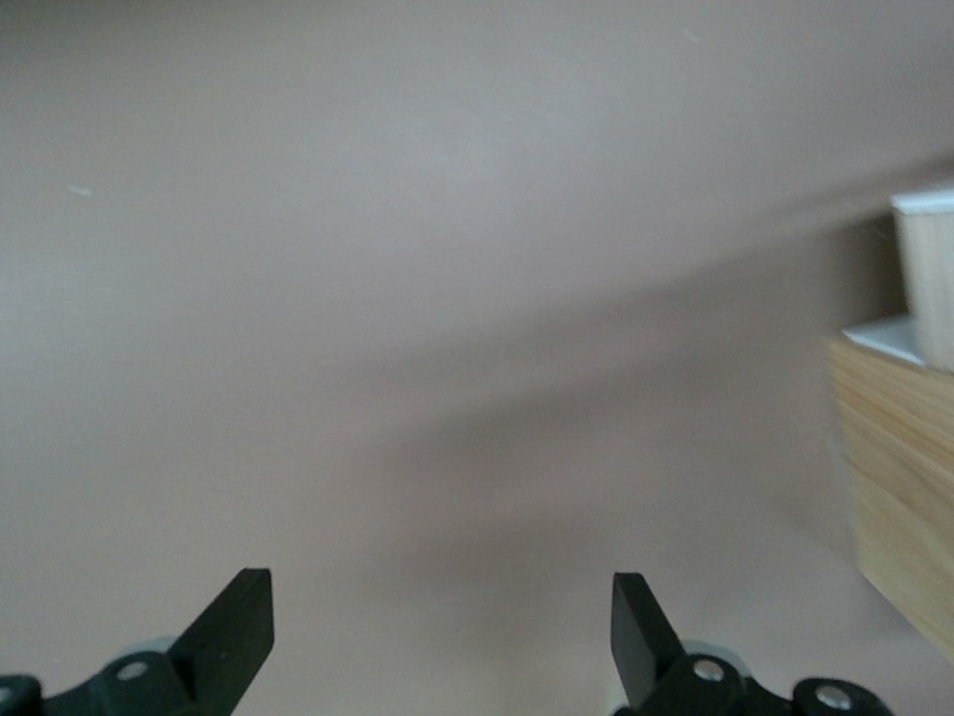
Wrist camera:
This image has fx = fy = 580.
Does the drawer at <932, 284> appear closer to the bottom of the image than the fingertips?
No
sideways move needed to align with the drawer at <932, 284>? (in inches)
Right 13.3 inches
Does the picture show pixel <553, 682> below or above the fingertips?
Below
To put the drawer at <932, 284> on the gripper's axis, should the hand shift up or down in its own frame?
Up
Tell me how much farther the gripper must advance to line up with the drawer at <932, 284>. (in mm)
Approximately 261 millimetres
